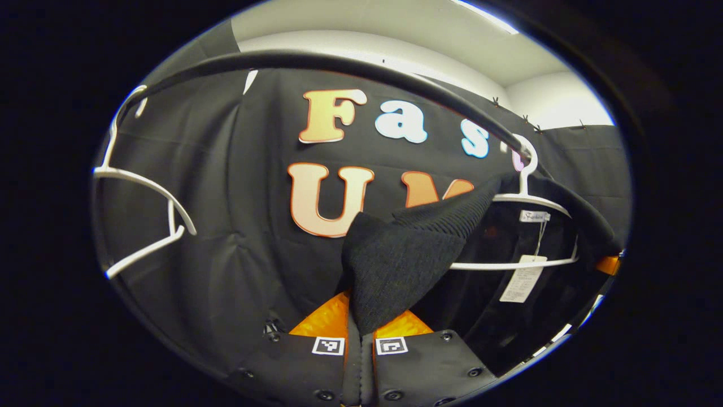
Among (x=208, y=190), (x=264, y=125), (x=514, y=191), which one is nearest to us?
(x=514, y=191)

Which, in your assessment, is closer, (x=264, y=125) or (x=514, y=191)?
(x=514, y=191)

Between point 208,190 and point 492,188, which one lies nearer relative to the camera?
point 492,188

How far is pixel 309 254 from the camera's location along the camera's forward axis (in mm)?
685

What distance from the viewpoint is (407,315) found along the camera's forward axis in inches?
3.71

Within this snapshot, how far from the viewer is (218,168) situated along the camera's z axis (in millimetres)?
505

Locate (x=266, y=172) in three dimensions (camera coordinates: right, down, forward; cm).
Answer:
(-39.5, -15.5, 66.8)

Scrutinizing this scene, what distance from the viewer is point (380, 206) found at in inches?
25.94

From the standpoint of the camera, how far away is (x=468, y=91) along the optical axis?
708 millimetres

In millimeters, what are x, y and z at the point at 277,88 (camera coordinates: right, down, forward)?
(-414, -656, 641)

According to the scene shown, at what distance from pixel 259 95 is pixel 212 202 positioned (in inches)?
24.03

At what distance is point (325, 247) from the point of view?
0.675 meters

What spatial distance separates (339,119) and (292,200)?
423 millimetres

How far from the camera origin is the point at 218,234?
507 mm

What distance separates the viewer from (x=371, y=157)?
0.654m

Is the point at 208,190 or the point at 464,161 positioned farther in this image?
the point at 464,161

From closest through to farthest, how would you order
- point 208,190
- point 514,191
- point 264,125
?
point 514,191 < point 208,190 < point 264,125

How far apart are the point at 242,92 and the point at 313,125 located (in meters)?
0.477

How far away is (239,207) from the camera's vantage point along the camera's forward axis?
594 mm

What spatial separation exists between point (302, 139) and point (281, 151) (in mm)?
103

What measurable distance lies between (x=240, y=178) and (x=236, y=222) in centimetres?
19.8

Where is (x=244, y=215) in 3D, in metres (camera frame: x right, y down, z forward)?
(-0.463, 0.046, 0.608)

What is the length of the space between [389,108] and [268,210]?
2.373 feet
